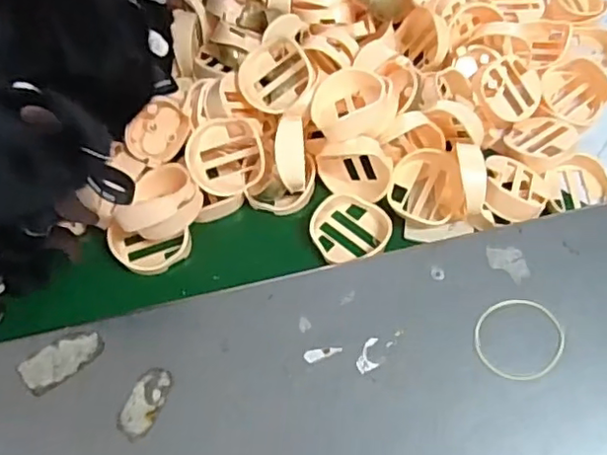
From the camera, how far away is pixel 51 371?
38.5 cm

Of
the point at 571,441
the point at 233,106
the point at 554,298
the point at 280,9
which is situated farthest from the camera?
the point at 280,9

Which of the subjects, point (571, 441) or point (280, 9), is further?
point (280, 9)

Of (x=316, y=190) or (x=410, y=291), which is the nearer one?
(x=410, y=291)

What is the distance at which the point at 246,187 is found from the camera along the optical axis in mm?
454

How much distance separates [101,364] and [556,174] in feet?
1.192

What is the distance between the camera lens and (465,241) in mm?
418

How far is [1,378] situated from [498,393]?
0.304m

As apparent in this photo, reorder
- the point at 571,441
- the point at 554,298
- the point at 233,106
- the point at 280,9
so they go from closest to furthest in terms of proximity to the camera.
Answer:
the point at 571,441 < the point at 554,298 < the point at 233,106 < the point at 280,9

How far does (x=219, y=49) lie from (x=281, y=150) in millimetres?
130

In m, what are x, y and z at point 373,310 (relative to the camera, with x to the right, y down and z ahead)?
(0.046, 0.055, 0.397)

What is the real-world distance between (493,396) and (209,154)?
267 millimetres

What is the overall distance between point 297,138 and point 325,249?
0.271 ft

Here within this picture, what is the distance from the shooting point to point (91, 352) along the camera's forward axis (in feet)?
1.282

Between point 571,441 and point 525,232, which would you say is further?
point 525,232

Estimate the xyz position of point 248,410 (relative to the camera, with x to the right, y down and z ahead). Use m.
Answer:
(-0.033, 0.110, 0.368)

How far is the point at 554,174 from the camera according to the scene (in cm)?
46.6

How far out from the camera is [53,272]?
44.3 cm

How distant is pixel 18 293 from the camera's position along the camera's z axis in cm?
43.2

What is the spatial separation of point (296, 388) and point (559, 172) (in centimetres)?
27.7

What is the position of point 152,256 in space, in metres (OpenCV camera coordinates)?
(-0.110, 0.021, 0.454)

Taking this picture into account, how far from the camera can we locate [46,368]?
1.265 feet

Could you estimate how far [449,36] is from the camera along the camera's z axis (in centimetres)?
50.4
